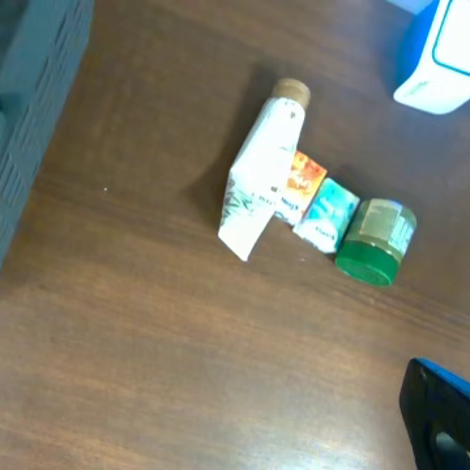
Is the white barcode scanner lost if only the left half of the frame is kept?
Yes.
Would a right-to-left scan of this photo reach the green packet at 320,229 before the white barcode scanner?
No.
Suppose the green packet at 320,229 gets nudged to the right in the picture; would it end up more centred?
No.
